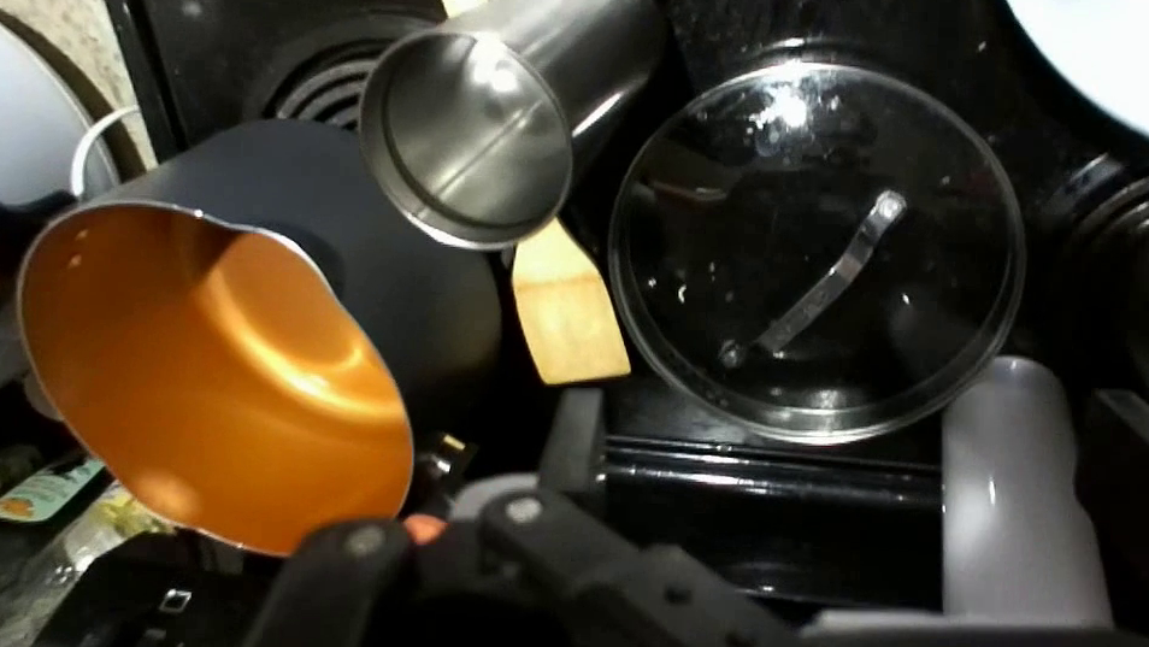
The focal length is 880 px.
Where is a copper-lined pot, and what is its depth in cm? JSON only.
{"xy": [208, 393], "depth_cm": 57.5}
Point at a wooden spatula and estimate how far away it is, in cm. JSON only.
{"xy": [570, 322], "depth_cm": 53.8}
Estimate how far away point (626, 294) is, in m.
0.522
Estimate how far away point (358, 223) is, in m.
0.437
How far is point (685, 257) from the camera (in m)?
0.520
